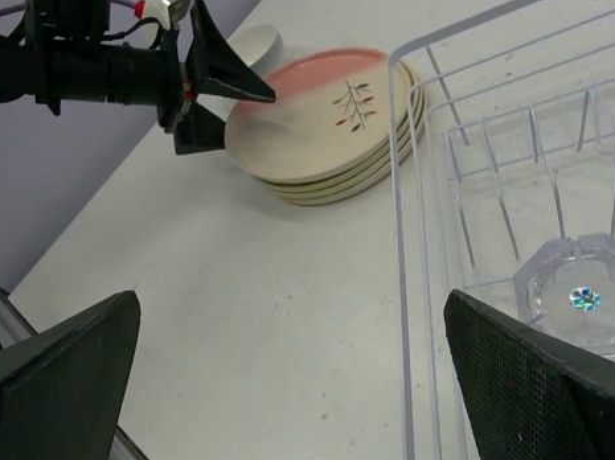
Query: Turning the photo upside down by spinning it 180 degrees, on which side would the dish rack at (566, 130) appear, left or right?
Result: left
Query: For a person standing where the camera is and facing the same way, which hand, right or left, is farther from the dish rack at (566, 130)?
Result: left
